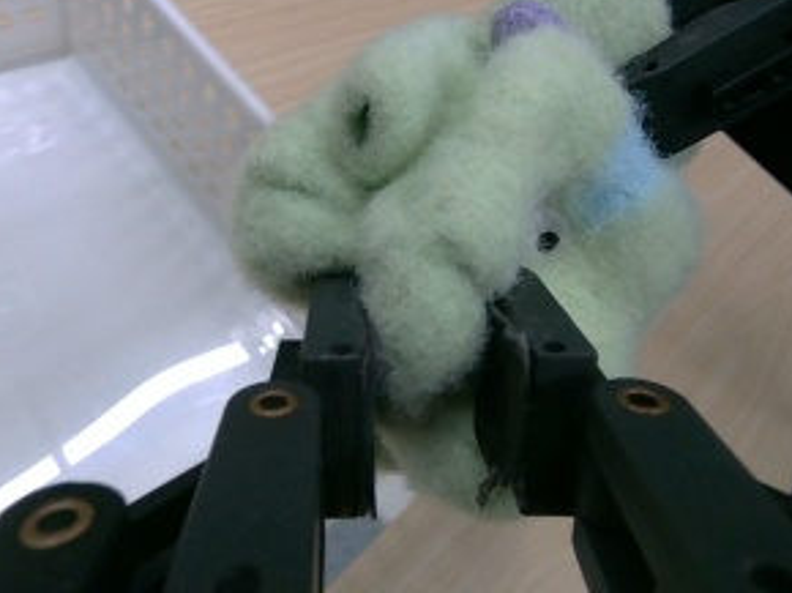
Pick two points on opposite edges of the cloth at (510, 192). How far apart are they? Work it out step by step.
Physical span ≈ 6.6 cm
Edges: (391, 32), (632, 357)
Span in pixels = √((632 - 391)² + (357 - 32)²) = 405 px
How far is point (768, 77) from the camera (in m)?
0.117
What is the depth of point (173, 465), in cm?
22.1
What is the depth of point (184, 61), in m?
0.240
